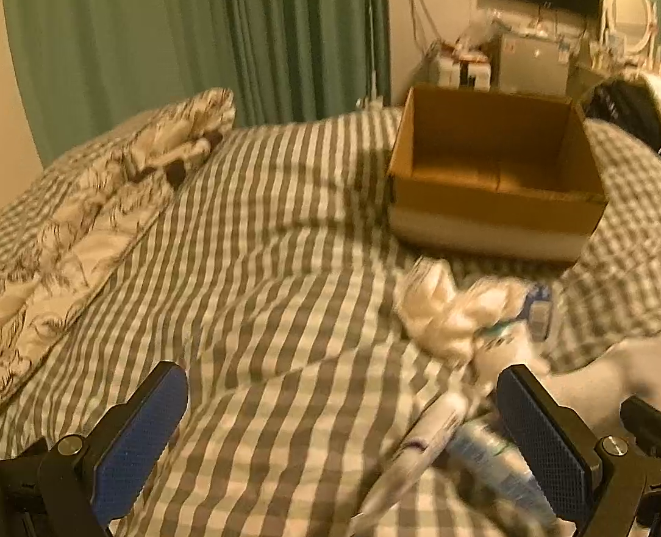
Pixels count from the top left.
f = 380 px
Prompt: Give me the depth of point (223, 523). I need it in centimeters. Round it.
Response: The camera is 13 centimeters from point (223, 523).

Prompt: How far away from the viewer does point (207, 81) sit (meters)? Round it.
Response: The camera is 1.67 meters from point (207, 81).

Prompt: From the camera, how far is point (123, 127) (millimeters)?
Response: 600 millimeters.

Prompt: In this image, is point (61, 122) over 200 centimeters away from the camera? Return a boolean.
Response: false

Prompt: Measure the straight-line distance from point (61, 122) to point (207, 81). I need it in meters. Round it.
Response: Roughly 1.04 meters in a straight line.

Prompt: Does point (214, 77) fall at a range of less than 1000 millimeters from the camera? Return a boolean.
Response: false

